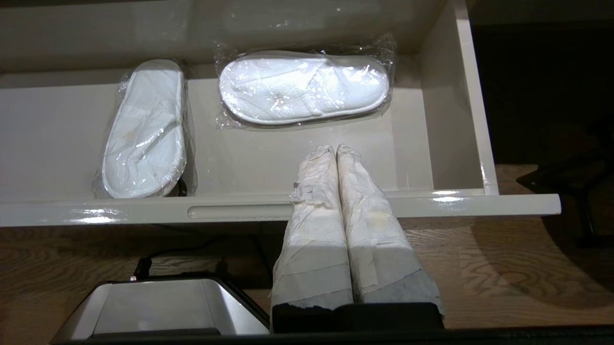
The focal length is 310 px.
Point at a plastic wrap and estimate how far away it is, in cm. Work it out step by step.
Pixel: (290, 86)
Endpoints: (219, 87), (393, 78)
Span in pixels = √((393 − 219)² + (87 − 78)²) = 174 px
Physical span ≈ 28.8 cm
Distance from the camera = focal length × physical span / span in pixels = 310 × 28.8 / 174 = 51.3 cm
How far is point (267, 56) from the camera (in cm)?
51.5
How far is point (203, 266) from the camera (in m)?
0.860
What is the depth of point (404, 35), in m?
0.492
